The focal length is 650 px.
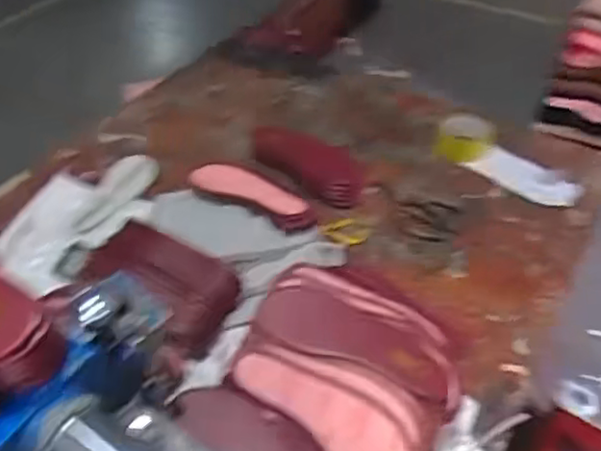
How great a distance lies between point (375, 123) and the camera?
135.3cm

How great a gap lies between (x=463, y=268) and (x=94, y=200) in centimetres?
63.2

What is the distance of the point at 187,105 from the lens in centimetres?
147.9

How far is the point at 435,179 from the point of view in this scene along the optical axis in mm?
1202

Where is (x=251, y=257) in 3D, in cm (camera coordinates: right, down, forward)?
(-7.9, 5.0, 104.7)

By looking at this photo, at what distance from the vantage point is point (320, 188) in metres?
1.158

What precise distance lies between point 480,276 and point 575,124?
1758mm

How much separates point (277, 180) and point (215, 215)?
13.2 cm

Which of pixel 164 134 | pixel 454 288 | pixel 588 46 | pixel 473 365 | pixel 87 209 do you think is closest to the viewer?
pixel 473 365

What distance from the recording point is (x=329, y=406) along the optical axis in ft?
2.409

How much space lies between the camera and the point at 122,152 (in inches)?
53.38

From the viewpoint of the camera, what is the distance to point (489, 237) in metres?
1.084

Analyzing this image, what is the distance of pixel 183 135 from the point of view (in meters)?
1.311

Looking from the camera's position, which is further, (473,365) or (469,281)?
(469,281)

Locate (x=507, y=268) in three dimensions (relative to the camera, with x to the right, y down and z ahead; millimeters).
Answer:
(315, 65, 1036)

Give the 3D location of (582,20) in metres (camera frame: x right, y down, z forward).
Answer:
(0.985, -0.721, 2.343)

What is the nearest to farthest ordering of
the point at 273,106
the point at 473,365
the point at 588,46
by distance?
the point at 473,365, the point at 273,106, the point at 588,46

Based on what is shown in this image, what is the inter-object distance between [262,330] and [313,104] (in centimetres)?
76.9

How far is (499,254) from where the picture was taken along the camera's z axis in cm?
105.9

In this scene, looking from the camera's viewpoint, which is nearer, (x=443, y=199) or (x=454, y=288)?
(x=454, y=288)

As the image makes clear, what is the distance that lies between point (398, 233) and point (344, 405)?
0.420 m

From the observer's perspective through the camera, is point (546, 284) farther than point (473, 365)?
Yes

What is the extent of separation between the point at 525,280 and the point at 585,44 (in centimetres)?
167.8
